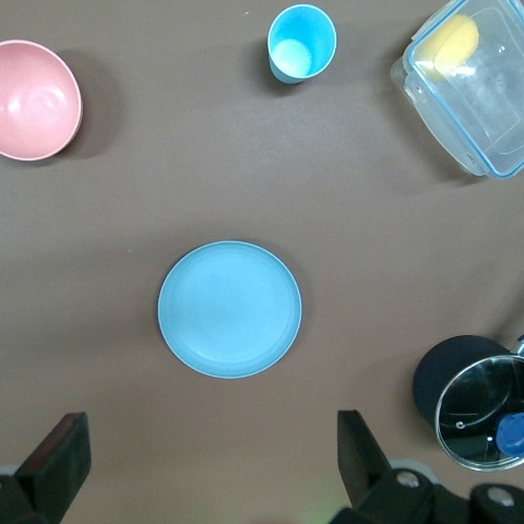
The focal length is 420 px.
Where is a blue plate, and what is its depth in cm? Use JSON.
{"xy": [230, 309], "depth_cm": 60.4}
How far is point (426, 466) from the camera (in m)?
0.67
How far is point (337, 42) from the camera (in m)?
0.54
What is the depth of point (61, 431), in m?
0.13
